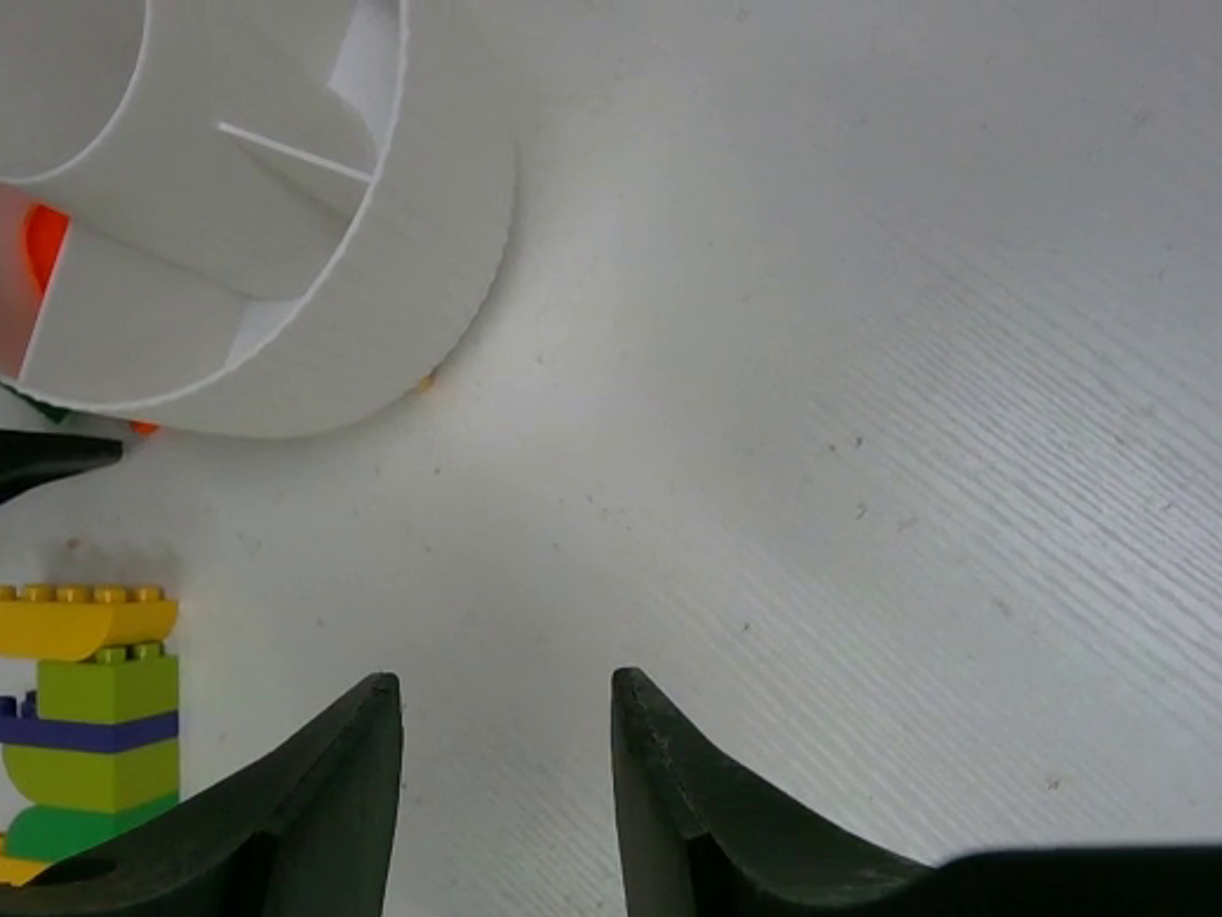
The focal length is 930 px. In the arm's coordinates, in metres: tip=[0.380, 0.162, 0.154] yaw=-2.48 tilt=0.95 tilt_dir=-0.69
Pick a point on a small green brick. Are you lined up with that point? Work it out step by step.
Small green brick: pixel (123, 683)
Where the gripper would land if lowered vertically: (652, 653)
Error right in the image: about -0.169 m
Error up in the image: about -0.008 m
Image right, in the arm's axes = (cos(yaw), sin(yaw)) = (cos(-2.48), sin(-2.48)) = (-0.789, -0.614)
Image up, in the arm's axes = (-sin(yaw), cos(yaw)) = (0.614, -0.789)
Move = error right * image right + error up * image up = -0.169 * (-0.789, -0.614) + (-0.008) * (0.614, -0.789) = (0.128, 0.110) m
Target = tip + move = (0.380, 0.162) + (0.128, 0.110) = (0.508, 0.272) m
Length of the move = sqrt(0.128^2 + 0.110^2) = 0.169 m
Lined up (within 0.02 m)? 0.169 >= 0.02, so no
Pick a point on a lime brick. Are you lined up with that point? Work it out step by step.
Lime brick: pixel (55, 777)
Where the gripper would land if lowered vertically: (652, 653)
Error right in the image: about -0.193 m
Error up in the image: about -0.040 m
Image right, in the arm's axes = (cos(yaw), sin(yaw)) = (cos(-2.48), sin(-2.48)) = (-0.789, -0.614)
Image up, in the arm's axes = (-sin(yaw), cos(yaw)) = (0.614, -0.789)
Move = error right * image right + error up * image up = -0.193 * (-0.789, -0.614) + (-0.040) * (0.614, -0.789) = (0.128, 0.150) m
Target = tip + move = (0.380, 0.162) + (0.128, 0.150) = (0.508, 0.312) m
Length of the move = sqrt(0.128^2 + 0.150^2) = 0.197 m
Lined up (within 0.02 m)? 0.197 >= 0.02, so no
